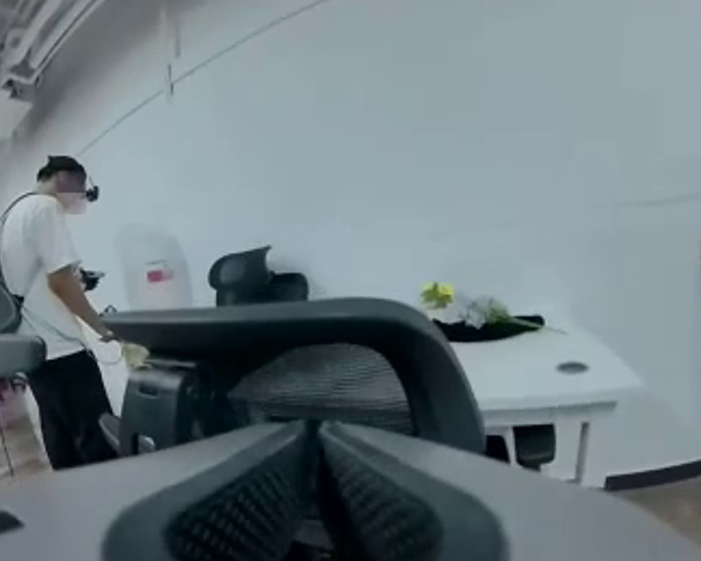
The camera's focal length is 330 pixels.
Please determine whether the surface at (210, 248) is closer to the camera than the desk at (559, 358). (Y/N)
N

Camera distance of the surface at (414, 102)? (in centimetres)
107.8 cm

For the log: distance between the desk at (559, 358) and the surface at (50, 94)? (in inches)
156.6 in

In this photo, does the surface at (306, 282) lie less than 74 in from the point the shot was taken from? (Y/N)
Y

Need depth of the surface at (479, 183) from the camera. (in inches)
41.1 in

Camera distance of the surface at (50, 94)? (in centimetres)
199.9 cm

